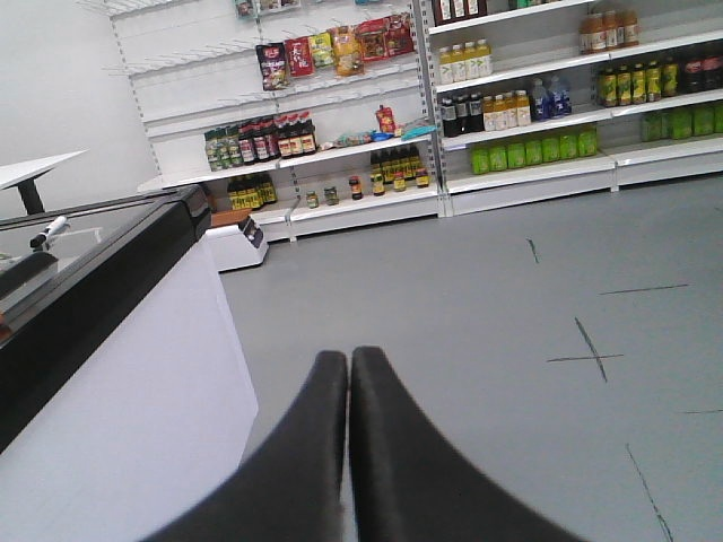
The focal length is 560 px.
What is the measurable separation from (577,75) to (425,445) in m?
3.637

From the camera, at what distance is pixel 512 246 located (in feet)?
8.694

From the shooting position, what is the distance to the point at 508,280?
2330 millimetres

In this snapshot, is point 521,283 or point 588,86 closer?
point 521,283

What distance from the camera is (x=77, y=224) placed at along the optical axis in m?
1.004

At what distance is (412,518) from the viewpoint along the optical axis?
71 mm

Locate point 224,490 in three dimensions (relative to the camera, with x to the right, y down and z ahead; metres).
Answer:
(-0.017, 0.034, 0.078)

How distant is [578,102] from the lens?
11.048 ft

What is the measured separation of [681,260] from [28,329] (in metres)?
2.298

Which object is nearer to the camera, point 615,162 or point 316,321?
point 316,321

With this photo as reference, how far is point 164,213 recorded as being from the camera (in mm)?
930

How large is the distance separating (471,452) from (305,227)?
2.136 metres

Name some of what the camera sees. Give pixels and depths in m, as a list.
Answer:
- white-sided counter (125, 383): 0.740 m

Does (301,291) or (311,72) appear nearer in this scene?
(301,291)

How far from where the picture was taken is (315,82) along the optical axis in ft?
11.420

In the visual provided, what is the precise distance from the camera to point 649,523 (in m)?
1.161

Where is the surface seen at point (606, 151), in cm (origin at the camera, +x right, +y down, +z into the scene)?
(152.4, -57.0, 332.4)

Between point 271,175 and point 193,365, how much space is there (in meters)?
2.894
